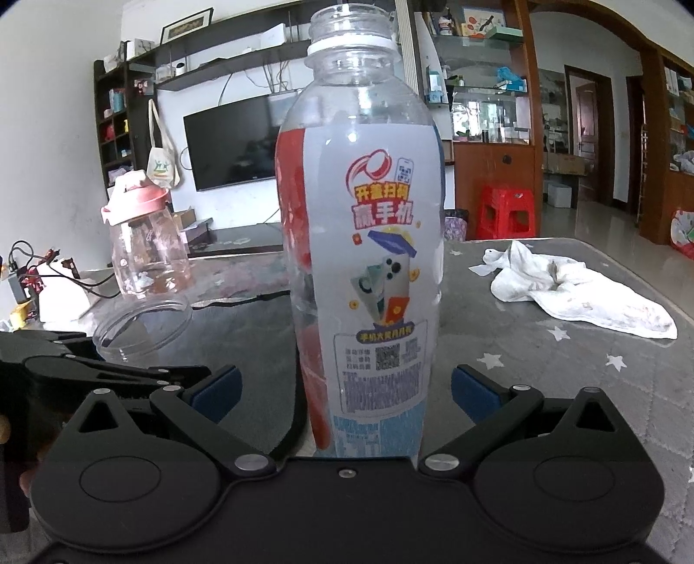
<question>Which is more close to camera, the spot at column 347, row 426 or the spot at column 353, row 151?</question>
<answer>the spot at column 353, row 151</answer>
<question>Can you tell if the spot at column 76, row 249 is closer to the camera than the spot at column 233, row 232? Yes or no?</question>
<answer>yes</answer>
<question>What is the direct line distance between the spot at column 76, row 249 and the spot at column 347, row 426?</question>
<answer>2.39 m</answer>
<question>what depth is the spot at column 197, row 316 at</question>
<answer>0.35 m</answer>
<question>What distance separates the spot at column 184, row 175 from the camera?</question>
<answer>2.11 m</answer>
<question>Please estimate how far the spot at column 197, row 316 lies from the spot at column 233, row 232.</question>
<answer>2.13 m</answer>
